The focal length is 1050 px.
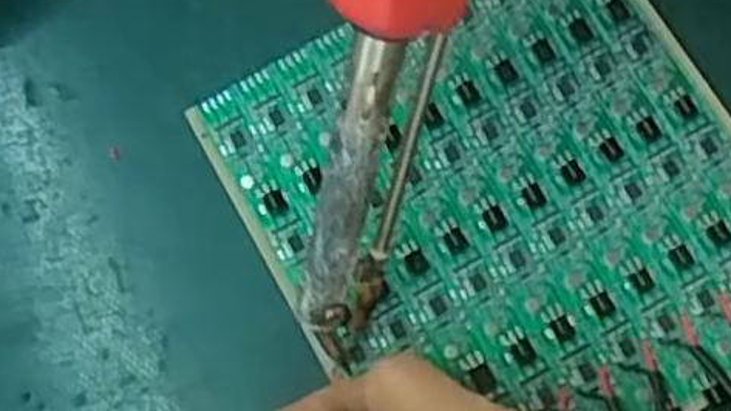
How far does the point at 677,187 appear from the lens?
0.31m

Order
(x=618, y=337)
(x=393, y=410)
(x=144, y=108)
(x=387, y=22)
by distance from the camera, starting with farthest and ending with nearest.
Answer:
(x=144, y=108) → (x=618, y=337) → (x=393, y=410) → (x=387, y=22)

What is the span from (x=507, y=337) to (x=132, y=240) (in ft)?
0.38

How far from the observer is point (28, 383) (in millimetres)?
313

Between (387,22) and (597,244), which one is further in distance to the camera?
(597,244)

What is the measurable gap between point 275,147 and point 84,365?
8.5 cm

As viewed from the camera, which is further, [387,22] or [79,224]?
[79,224]

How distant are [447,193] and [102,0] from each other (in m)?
0.13

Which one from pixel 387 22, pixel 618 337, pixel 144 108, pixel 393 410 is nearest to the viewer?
pixel 387 22

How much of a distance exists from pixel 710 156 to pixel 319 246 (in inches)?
4.93

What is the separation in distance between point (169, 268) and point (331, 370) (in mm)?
59

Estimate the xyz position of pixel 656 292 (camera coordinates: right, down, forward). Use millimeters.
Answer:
(84, 25, 301)

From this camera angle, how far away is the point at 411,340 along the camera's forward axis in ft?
1.00

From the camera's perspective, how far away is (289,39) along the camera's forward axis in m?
0.33

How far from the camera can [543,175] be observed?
31.2 centimetres

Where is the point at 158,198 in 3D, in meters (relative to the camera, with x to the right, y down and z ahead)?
(-0.063, -0.002, 0.324)

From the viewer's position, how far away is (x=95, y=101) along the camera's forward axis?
333 mm

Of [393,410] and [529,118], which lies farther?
[529,118]

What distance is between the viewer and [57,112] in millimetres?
333

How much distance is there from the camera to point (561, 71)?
32.0 centimetres

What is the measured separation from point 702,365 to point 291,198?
0.13 meters

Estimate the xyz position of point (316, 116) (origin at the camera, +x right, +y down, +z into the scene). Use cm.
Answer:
(-1.5, -2.7, 32.4)

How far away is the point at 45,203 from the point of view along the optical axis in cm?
32.7
